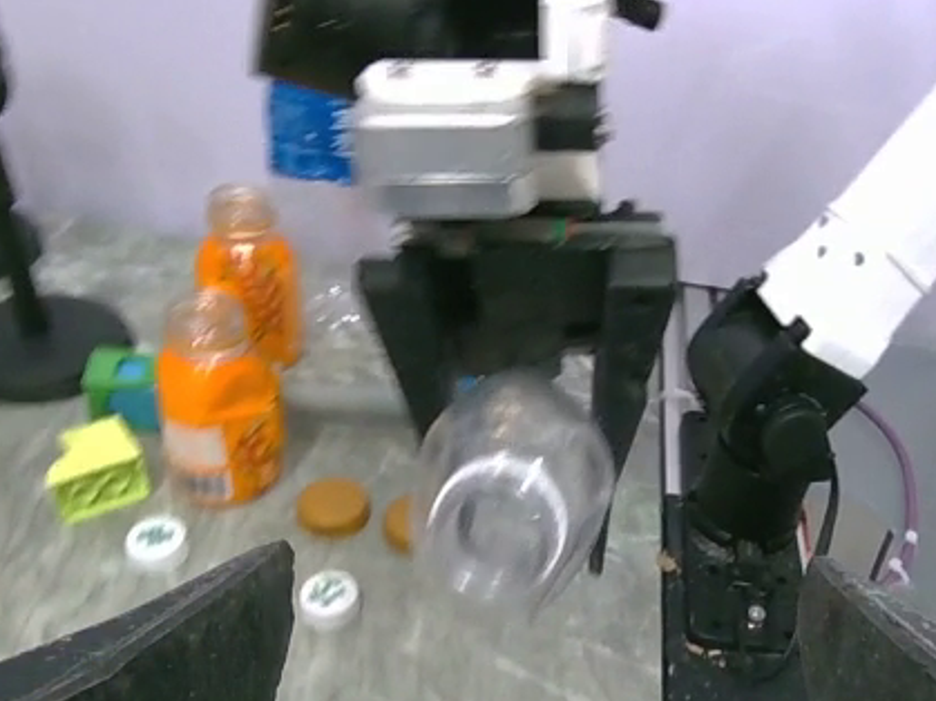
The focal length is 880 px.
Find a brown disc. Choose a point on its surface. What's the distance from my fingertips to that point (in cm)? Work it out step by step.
Where the fingertips would meet: at (545, 573), depth ≈ 14.9 cm
Brown disc: at (331, 507), depth ≈ 49.5 cm
Forward = object depth − fingertip depth = 49.5 − 14.9 = 34.6 cm
Right of the fingertips ≈ -13.5 cm
Down from the fingertips ≈ 0.4 cm
Total distance = √(forward² + right² + down²) = √(34.6² + (-13.5)² + 0.4²) = 37.1 cm
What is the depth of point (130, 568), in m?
0.454
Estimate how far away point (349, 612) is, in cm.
45.0
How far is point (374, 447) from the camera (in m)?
0.551
